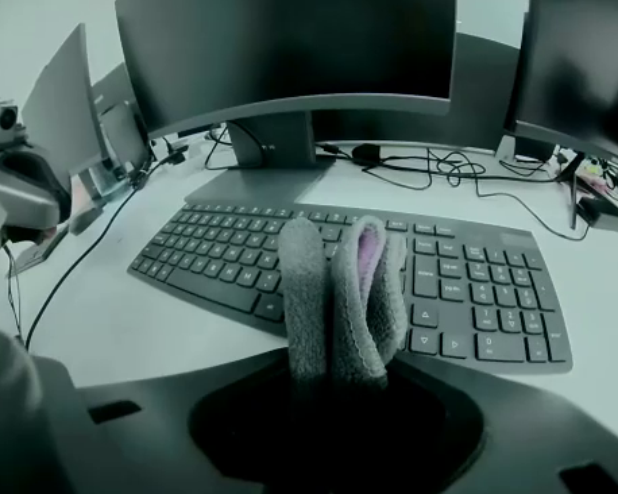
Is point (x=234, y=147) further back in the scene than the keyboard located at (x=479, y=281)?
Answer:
Yes
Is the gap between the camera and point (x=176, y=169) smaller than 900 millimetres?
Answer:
Yes
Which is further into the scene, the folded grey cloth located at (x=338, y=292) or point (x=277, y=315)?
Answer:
point (x=277, y=315)
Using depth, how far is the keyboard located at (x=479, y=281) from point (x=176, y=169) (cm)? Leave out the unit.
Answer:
60.5
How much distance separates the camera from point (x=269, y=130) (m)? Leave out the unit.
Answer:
0.314
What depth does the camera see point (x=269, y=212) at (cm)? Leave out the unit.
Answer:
21.4
